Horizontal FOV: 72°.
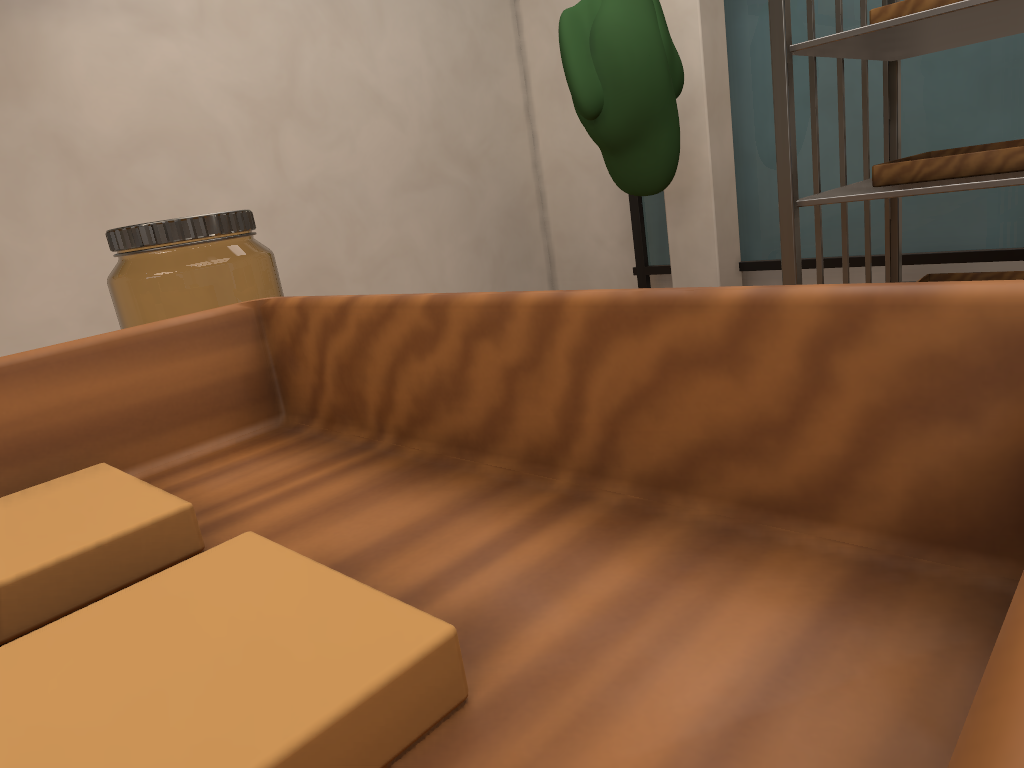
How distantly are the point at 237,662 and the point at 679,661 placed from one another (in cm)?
9.0

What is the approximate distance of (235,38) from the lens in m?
2.83

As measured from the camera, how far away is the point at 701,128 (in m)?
3.06

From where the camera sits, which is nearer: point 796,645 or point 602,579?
point 796,645

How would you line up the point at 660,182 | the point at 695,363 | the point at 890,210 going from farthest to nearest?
the point at 660,182
the point at 890,210
the point at 695,363

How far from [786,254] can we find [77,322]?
2354 millimetres

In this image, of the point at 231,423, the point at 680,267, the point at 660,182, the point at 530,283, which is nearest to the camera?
the point at 231,423

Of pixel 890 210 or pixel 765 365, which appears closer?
pixel 765 365

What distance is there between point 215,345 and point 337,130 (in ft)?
10.29

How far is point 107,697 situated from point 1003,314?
19.3 cm

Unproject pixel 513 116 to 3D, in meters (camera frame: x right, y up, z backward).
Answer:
(0.009, 1.521, -4.000)

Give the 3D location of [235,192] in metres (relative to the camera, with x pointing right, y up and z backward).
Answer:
(-1.132, 0.784, -2.881)

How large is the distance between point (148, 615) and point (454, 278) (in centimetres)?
366.6

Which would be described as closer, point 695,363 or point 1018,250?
point 695,363

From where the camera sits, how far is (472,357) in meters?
0.26

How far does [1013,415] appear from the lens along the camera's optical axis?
146 mm

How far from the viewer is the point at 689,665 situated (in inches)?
5.74

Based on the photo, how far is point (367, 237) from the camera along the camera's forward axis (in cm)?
335.5

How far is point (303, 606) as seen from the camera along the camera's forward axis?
6.18 inches

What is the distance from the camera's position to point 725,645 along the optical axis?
15.0 cm

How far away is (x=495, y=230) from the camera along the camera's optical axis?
3964mm

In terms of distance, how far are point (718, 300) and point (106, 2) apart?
305.7 cm

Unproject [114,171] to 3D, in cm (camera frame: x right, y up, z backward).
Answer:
(-144.4, 77.2, -255.5)
